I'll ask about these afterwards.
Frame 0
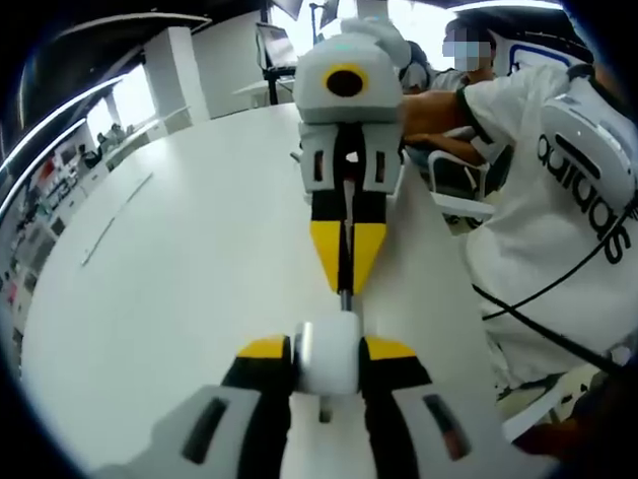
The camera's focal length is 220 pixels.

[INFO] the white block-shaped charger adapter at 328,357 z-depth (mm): 95
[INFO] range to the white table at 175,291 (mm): 172
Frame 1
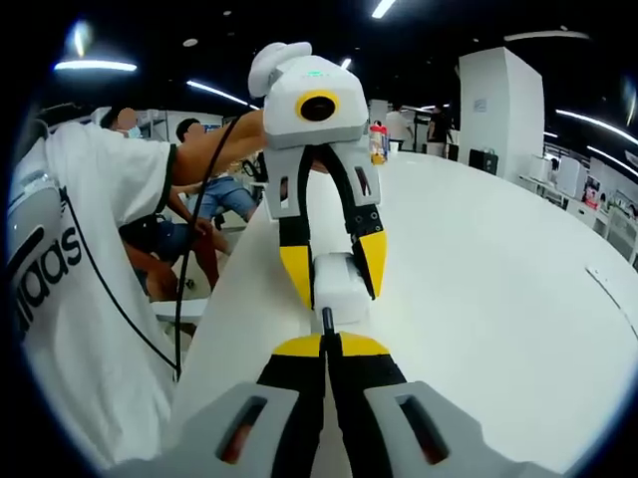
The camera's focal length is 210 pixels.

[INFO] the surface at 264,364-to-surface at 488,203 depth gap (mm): 325
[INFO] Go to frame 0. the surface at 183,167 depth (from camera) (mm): 378
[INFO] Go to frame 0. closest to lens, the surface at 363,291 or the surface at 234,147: surface at 363,291
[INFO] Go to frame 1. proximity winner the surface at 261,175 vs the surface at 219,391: surface at 219,391
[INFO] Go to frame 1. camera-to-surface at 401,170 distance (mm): 779
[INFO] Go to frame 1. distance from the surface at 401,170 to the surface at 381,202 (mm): 470
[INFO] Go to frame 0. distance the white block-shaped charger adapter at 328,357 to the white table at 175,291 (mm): 165
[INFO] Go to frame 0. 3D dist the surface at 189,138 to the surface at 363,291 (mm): 736
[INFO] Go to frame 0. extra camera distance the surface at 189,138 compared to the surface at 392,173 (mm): 425
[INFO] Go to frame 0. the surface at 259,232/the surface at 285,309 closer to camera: surface at 285,309
